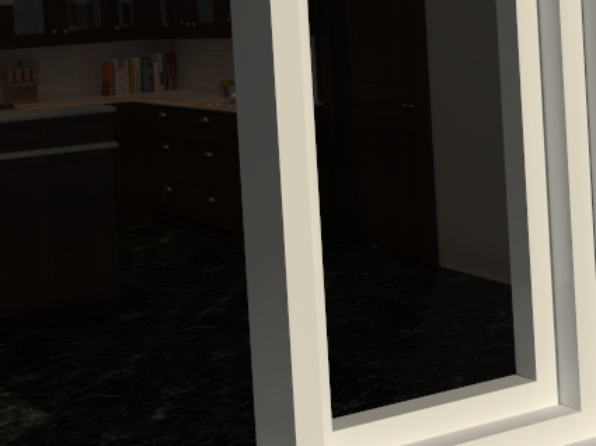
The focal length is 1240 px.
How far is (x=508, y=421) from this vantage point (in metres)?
2.85

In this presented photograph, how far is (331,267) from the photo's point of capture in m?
7.49

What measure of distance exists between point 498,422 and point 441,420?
0.15 metres

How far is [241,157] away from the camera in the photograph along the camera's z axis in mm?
2519

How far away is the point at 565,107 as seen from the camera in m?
2.79

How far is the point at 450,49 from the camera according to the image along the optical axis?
23.0ft

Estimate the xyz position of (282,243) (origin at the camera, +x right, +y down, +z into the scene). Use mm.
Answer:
(-31, 37, 2436)

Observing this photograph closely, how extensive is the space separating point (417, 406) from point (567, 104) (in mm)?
727

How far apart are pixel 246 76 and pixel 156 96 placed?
7.02 m

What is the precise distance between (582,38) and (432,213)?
180 inches

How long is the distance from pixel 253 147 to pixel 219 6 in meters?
6.28

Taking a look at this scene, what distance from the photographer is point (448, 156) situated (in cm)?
718

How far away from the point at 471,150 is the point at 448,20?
2.41 ft

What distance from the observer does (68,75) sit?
31.6 ft

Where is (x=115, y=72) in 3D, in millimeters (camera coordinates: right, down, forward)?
(-1431, -1178, 9660)

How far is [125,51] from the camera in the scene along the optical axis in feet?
32.4

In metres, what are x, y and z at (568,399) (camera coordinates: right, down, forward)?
(0.59, 0.38, 2.93)

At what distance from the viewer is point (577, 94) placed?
280 cm
